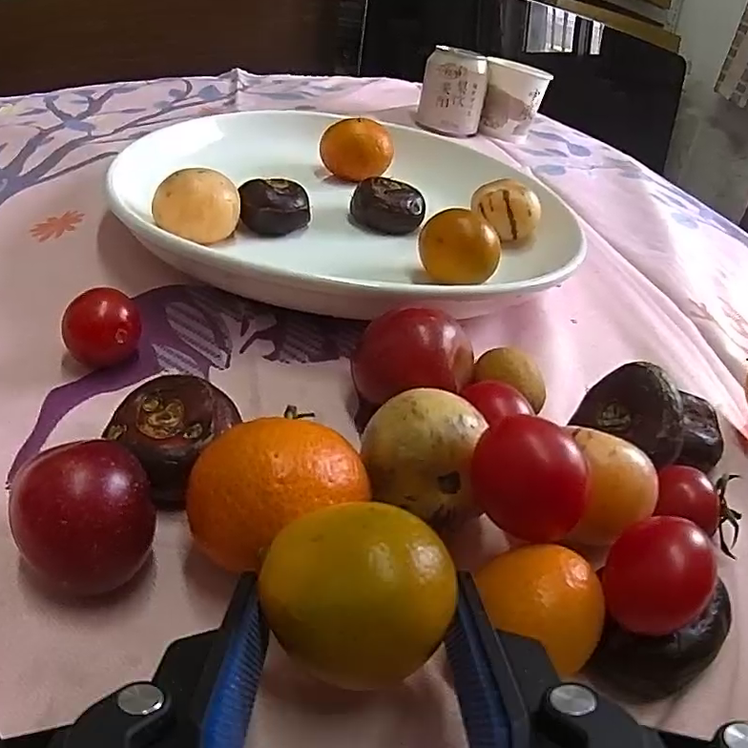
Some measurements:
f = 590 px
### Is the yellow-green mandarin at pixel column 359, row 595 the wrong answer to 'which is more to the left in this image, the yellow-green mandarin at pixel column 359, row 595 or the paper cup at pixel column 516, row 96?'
no

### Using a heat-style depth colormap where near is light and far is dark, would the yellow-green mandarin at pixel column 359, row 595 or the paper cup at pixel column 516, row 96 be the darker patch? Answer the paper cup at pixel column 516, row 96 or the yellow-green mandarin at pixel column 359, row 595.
the paper cup

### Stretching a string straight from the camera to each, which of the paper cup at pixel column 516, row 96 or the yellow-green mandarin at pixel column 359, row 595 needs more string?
the paper cup

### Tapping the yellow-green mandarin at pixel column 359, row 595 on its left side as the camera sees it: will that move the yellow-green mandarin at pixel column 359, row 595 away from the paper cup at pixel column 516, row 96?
no

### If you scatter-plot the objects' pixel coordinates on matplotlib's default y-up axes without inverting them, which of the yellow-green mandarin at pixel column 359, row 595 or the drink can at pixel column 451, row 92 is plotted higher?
the yellow-green mandarin

